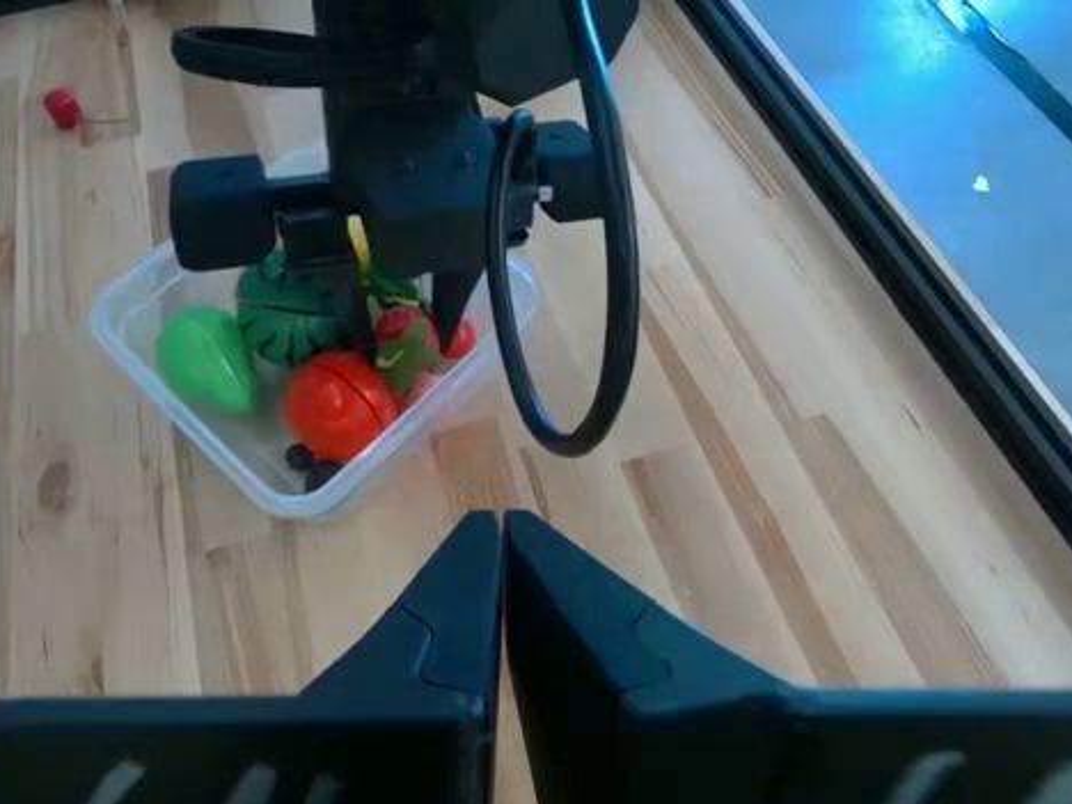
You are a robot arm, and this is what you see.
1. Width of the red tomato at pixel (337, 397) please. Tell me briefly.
Looks like 5.0 centimeters.
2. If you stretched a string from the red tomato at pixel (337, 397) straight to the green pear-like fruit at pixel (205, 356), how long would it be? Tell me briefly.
About 7.7 centimeters.
